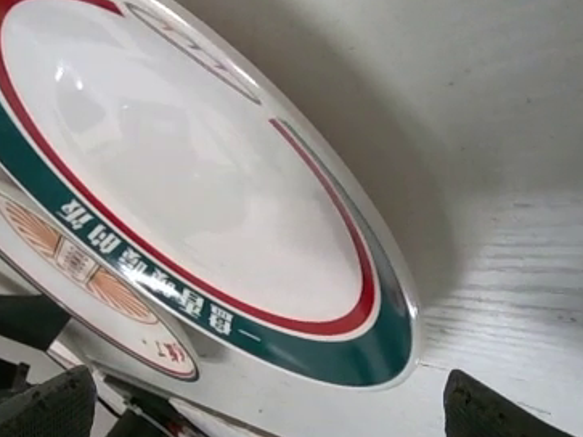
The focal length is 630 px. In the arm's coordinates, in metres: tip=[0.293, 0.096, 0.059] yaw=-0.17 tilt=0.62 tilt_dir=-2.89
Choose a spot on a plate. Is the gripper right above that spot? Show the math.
Plate: pixel (145, 135)
Going straight down, the gripper lands at: (359, 254)
Error right in the picture ≈ -0.081 m
Error up in the picture ≈ -0.012 m (measured in the arm's xy plane; from this camera angle, the point appears above the landing spot)
Picture right, in the arm's axes = (cos(yaw), sin(yaw)) = (cos(-0.17), sin(-0.17)) = (0.986, -0.169)
Picture up, in the arm's axes = (-sin(yaw), cos(yaw)) = (0.169, 0.986)
Move = error right × picture right + error up × picture up = -0.081 × (0.986, -0.169) + (-0.012) × (0.169, 0.986) = (-0.082, 0.002) m
New position = tip + move = (0.293, 0.096) + (-0.082, 0.002) = (0.211, 0.098) m
Length of the move = √((-0.082)² + 0.002²) = 0.082 m
Lined up (within 0.02 m)? 0.082 ≥ 0.02, so no
